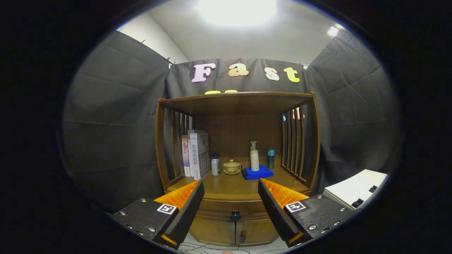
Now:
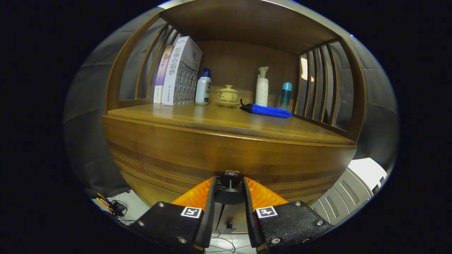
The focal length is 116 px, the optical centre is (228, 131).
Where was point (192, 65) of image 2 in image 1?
[204, 150]
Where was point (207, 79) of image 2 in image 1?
[217, 160]
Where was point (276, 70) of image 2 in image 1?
[264, 135]
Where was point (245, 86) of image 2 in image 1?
[243, 152]
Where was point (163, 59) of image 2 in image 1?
[183, 147]
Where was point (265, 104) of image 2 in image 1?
[257, 168]
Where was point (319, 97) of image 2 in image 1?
[294, 157]
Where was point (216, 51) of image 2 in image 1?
[217, 128]
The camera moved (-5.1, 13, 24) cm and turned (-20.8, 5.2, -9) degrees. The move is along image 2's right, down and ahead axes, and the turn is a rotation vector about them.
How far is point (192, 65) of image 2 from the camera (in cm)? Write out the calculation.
In image 1: (204, 150)
Lens distortion: too large to triangulate
Depth ~ 31.5 cm
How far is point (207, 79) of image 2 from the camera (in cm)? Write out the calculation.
In image 1: (217, 160)
Lens distortion: too large to triangulate
Depth ~ 32.2 cm
